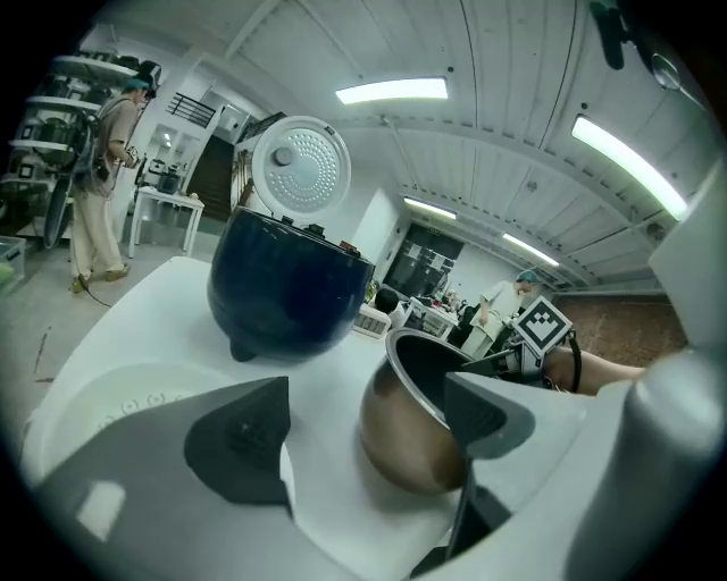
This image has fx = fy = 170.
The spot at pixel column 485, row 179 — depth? ~203.1 cm.
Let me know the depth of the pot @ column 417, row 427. ~11.7 cm.
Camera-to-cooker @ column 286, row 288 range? ~20.1 cm.
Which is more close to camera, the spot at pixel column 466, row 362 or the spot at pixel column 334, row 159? The spot at pixel column 466, row 362.
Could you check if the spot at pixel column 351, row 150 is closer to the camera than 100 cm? No.
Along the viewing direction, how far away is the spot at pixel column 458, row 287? ~477.3 cm.
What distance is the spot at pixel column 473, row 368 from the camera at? ~24.3 cm.
